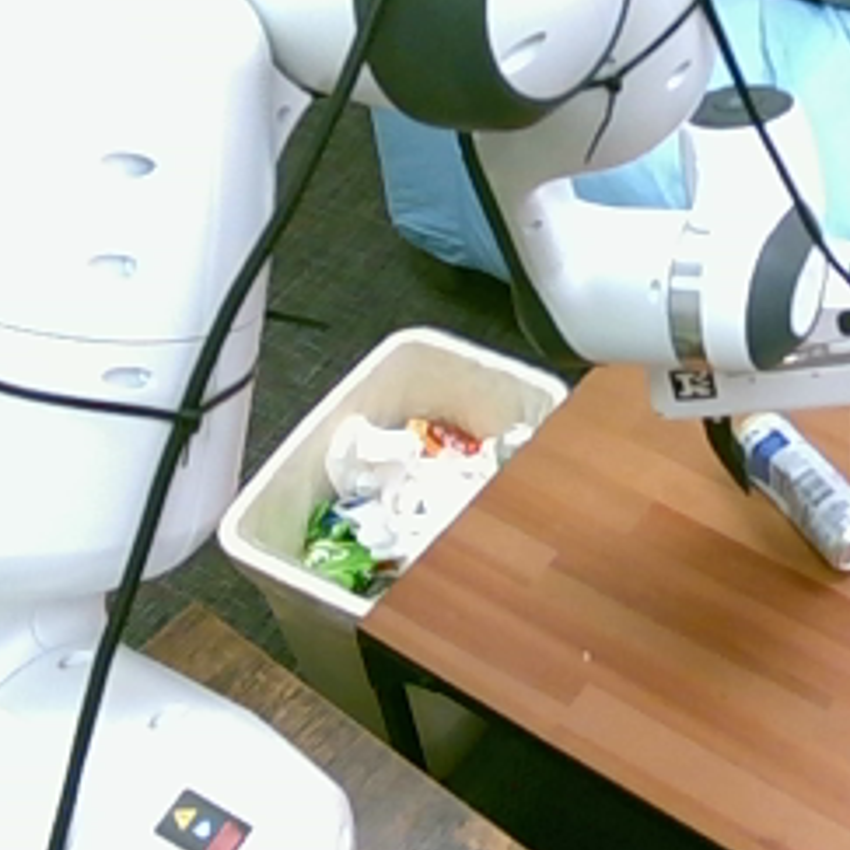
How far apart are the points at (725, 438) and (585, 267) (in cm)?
26.3
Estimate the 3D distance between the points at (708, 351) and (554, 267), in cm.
10.2
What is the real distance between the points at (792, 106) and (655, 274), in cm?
13.6
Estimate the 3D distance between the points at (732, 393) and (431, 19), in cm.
60.3
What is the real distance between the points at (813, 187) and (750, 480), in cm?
28.3
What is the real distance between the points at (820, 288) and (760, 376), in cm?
15.1
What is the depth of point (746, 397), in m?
1.000
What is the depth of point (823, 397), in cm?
99.2
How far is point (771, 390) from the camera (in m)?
0.992
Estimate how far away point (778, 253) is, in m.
0.798
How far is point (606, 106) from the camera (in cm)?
61.0
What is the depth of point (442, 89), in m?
0.438
